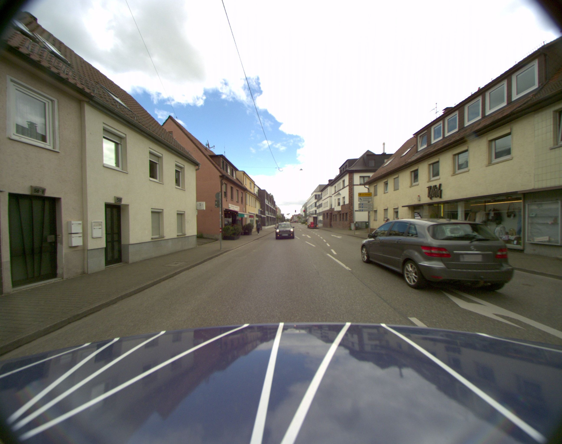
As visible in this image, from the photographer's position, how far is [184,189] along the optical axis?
11069 millimetres

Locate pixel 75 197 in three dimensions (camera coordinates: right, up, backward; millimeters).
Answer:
(-5911, 766, -5648)

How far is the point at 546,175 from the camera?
7414 mm

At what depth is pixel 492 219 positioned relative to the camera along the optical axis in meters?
10.4

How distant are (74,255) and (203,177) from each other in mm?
11955

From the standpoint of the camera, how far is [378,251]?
19.4 feet

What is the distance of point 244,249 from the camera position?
41.3 ft

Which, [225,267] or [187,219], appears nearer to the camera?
[225,267]

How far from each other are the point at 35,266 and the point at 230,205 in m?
14.8

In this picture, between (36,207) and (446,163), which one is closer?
(36,207)

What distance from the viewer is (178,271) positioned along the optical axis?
6.85 metres

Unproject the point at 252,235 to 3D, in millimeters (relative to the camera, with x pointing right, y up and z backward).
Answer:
(-3598, -1356, -23630)

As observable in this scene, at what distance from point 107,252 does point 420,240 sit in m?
9.57

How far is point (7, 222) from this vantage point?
14.4 feet

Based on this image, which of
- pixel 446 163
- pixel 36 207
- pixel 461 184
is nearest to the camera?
pixel 36 207

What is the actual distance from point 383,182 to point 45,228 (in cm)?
2246

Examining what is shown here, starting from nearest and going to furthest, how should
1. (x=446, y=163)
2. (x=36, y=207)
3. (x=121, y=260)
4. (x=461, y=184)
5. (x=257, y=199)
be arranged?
(x=36, y=207) < (x=121, y=260) < (x=461, y=184) < (x=446, y=163) < (x=257, y=199)

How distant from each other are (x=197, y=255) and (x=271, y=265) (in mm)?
4479

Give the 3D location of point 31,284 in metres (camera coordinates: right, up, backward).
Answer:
(-5.99, -1.43, -4.73)

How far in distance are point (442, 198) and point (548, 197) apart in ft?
16.6

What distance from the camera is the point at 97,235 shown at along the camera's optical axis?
240 inches

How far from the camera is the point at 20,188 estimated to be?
176 inches

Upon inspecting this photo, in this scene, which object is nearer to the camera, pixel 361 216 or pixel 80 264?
pixel 80 264
